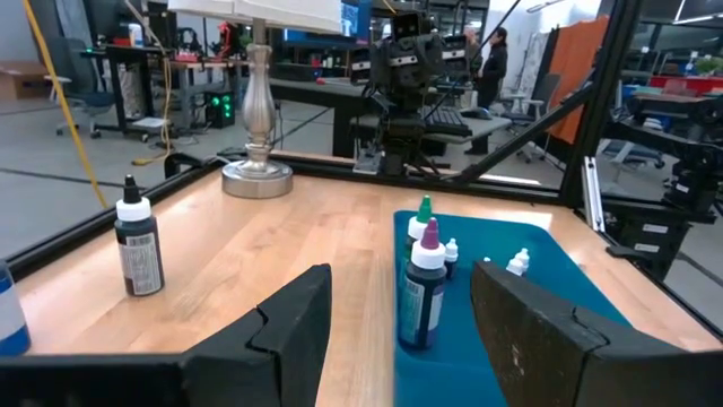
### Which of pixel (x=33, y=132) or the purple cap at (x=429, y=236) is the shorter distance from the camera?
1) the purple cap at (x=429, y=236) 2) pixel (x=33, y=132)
1

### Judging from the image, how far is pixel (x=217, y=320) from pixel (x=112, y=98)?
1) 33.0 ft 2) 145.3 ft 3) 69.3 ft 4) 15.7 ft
4

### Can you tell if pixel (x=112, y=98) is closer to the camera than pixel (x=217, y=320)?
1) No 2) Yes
1

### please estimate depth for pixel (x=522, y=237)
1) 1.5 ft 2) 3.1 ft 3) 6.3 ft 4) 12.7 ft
1

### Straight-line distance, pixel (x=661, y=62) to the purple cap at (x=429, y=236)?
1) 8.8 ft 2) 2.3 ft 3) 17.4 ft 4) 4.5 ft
3

